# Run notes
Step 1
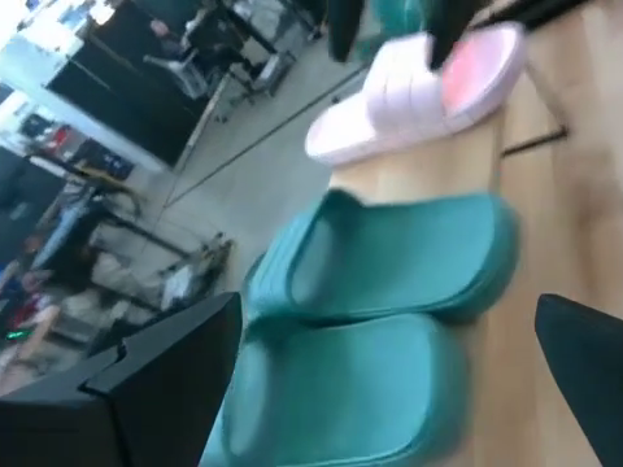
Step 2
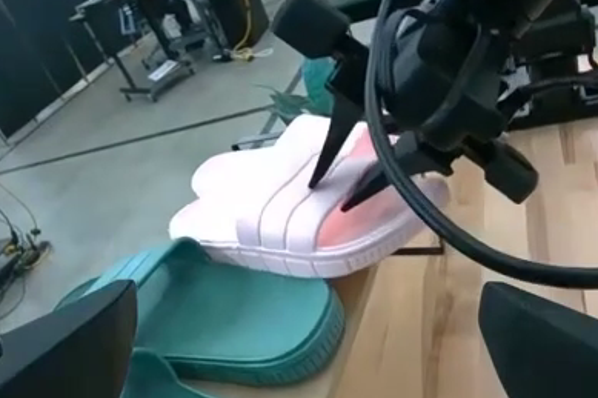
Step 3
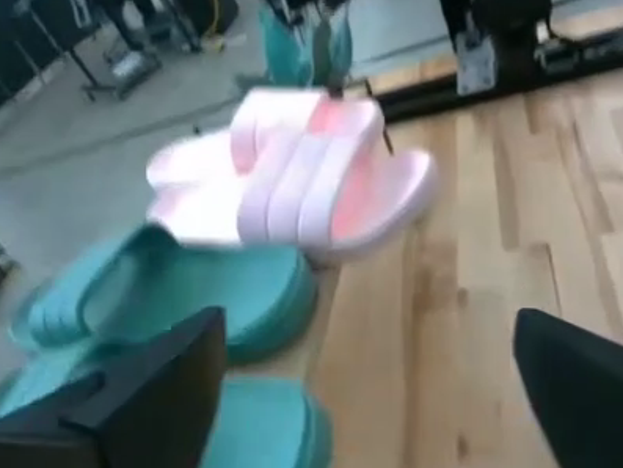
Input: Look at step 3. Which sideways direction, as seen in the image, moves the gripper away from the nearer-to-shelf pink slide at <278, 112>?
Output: Right
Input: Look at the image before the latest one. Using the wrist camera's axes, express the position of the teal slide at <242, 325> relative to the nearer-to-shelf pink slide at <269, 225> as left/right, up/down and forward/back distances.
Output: 1.9 centimetres to the left, then 6.8 centimetres down, then 2.4 centimetres back
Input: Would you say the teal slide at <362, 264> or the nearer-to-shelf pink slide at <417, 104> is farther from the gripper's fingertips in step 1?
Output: The nearer-to-shelf pink slide
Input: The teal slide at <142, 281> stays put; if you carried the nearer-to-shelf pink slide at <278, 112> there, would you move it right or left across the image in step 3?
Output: Left
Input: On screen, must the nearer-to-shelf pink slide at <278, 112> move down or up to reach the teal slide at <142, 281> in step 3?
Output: Down
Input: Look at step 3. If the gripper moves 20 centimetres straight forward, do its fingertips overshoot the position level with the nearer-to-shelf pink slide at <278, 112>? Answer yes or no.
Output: No
